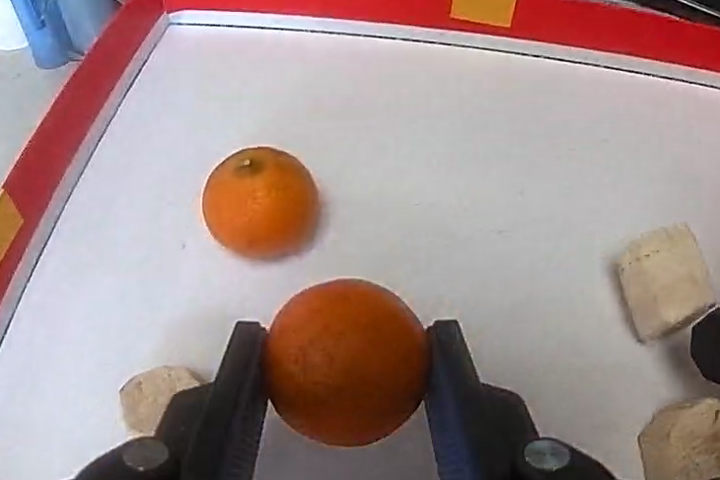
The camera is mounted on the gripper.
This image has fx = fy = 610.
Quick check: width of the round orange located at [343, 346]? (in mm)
30mm
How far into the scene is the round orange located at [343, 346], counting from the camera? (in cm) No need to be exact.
10cm
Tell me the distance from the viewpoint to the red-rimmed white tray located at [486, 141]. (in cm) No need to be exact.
20cm
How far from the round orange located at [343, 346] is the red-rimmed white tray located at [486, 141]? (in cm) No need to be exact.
11cm
